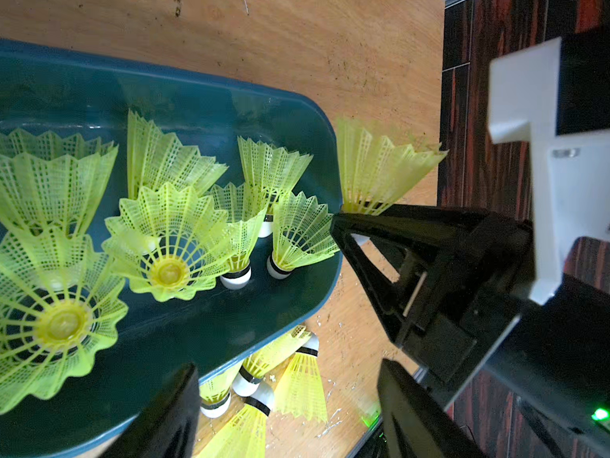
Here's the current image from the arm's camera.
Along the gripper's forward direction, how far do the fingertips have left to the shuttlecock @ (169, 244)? 0.088 m
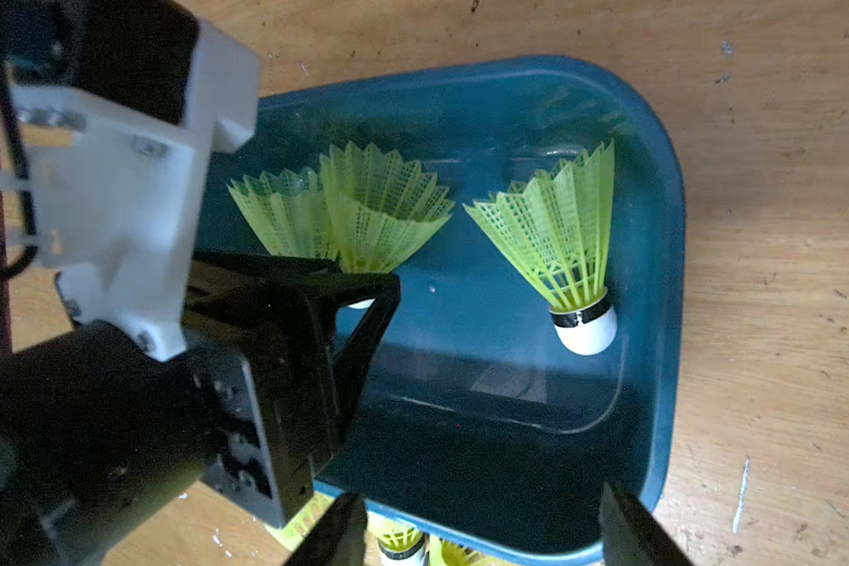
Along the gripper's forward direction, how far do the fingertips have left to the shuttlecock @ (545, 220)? 0.083 m
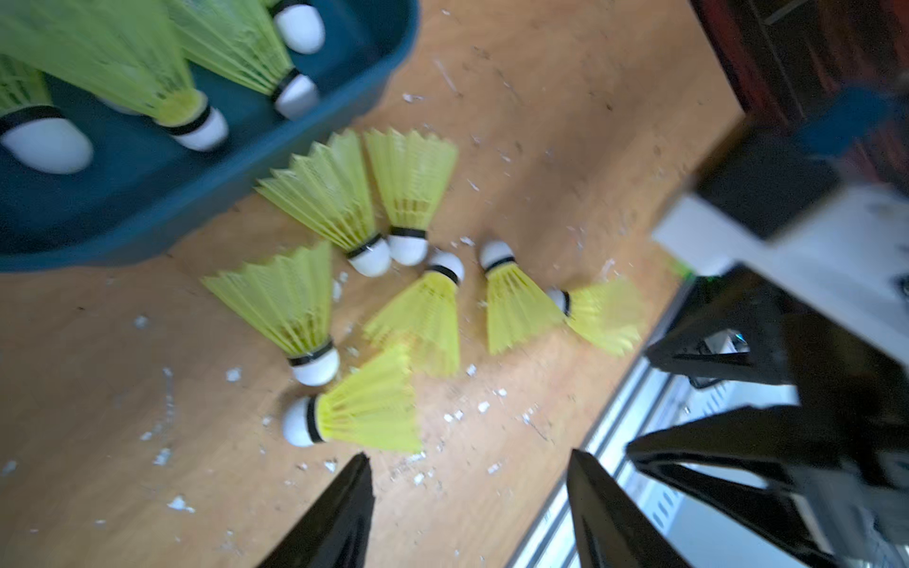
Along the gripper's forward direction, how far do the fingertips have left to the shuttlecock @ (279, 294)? 0.087 m
